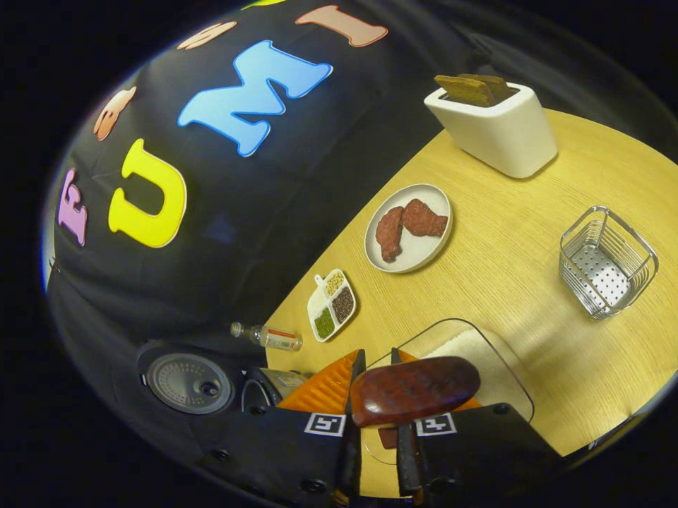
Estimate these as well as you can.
[request] What's the camera depth reading for the spot at (318,130)?
Options: 13.1 in | 19.6 in
[reply] 19.6 in
[request] Is the spot at (479,314) further away from the camera than the spot at (366,245)?
Options: Yes | No
[reply] No
[request] Looking at this photo, what's the depth of the spot at (536,201)?
Options: 5.2 in | 2.9 in | 9.3 in
[reply] 9.3 in
